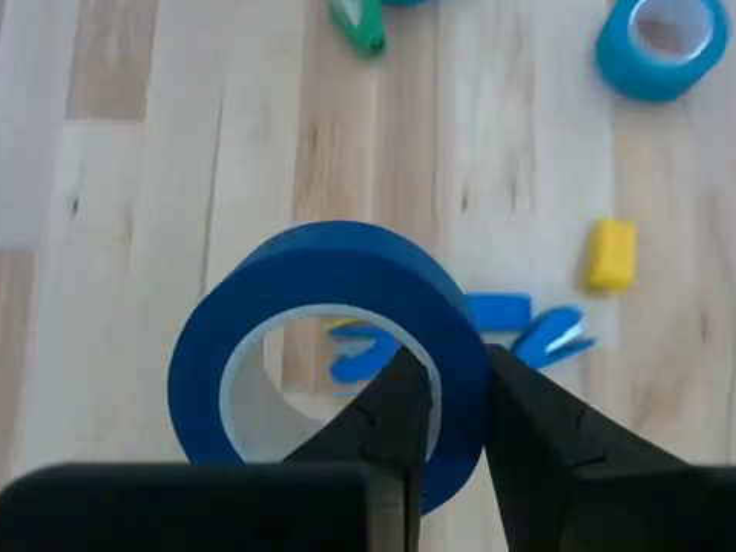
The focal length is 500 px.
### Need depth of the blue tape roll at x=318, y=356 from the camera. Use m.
Around 0.262 m

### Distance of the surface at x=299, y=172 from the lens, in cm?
Around 27.8 cm

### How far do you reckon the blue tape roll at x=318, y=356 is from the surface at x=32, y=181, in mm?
Around 188 mm

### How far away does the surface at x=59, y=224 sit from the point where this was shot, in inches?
Around 11.2 in

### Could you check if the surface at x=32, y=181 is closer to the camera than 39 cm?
Yep

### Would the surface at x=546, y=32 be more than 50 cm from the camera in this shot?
Nope

